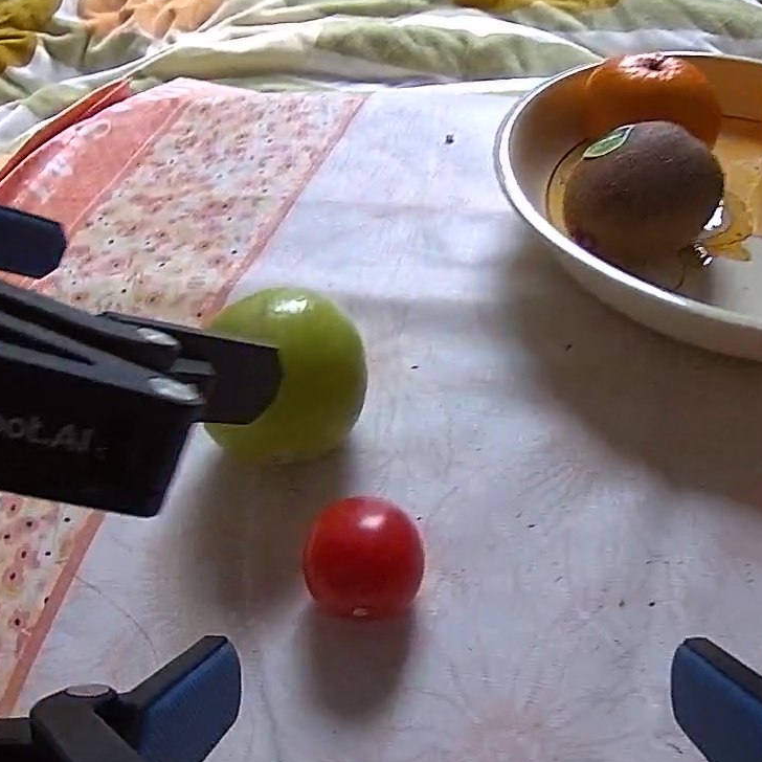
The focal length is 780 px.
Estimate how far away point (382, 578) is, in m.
0.190
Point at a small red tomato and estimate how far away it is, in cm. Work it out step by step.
Location: (365, 563)
Endpoints: (363, 497), (363, 619)
Size in the image = 619 - 497 = 122 px
Actual size ≈ 3.1 cm
Distance from the camera = focal length * actual size / size in the image = 780 * 3.1 / 122 = 19.8 cm
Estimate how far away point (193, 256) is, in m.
0.312
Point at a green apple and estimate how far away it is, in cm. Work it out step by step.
Location: (313, 412)
Endpoints: (283, 463), (291, 287)
Size in the image = sqrt((291 - 283)^2 + (463 - 287)^2) = 176 px
Actual size ≈ 5.1 cm
Distance from the camera = focal length * actual size / size in the image = 780 * 5.1 / 176 = 22.6 cm
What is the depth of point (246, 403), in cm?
16.5
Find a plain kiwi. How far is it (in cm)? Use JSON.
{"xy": [645, 191], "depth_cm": 24.5}
